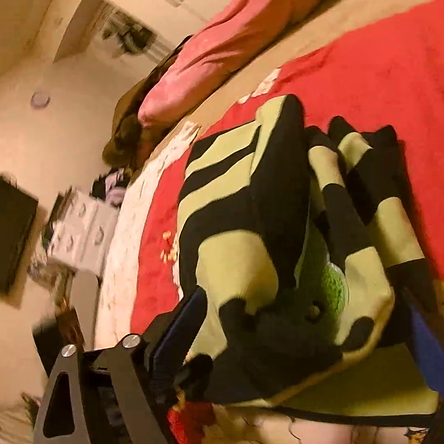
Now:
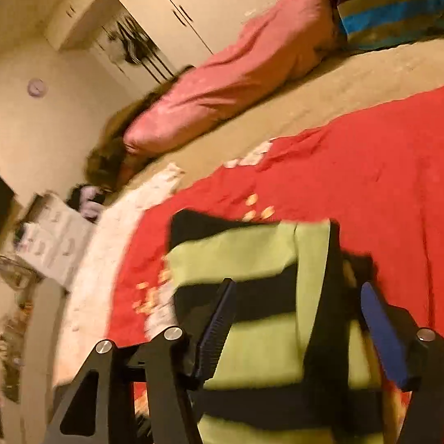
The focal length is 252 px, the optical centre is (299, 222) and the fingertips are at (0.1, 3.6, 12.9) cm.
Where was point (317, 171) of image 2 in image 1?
[328, 79]
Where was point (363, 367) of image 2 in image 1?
[403, 232]
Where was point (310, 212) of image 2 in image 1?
[326, 114]
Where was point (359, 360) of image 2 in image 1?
[397, 226]
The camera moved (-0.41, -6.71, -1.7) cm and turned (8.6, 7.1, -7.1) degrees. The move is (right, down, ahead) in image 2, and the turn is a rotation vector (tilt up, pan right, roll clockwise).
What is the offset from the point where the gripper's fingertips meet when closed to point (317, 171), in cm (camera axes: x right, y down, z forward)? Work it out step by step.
In image 1: (328, 79)
Lens distortion: too large to triangulate
Estimated depth ~ 32.8 cm
Right of the camera = (x - centre x) * depth / focal length = (317 - 299) * 32.8 / 252 = 2.3 cm
Down from the camera = (y - centre y) * depth / focal length = (171 - 222) * 32.8 / 252 = -6.6 cm
Offset = (right, down, depth) - fingertips = (2.3, -6.6, 32.8) - (0.1, 3.6, 12.9) = (2.2, -10.2, 19.9) cm
Would the fingertips close on that exact spot? no
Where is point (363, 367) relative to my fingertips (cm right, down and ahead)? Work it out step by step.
In image 1: (403, 232)
Lens distortion: too large to triangulate
Estimated depth ~ 14.9 cm
Right of the camera ~ 4.4 cm
Down from the camera ~ 10.0 cm
Offset = (right, down, depth) - fingertips = (4.4, 10.0, 14.9) - (0.1, 3.6, 12.9) = (4.3, 6.4, 2.0) cm
Would the fingertips close on that exact spot? no
